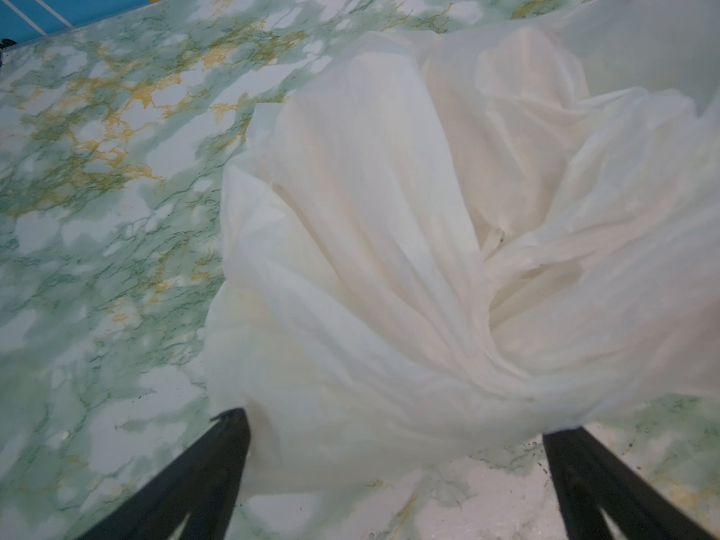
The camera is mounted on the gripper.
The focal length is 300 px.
* **more distant: the spot at 191,357 or the spot at 551,449:** spot at 191,357
* **more distant: the spot at 208,182 or the spot at 43,97:** spot at 43,97
* **more distant: the spot at 506,458 or the spot at 173,119:** spot at 173,119
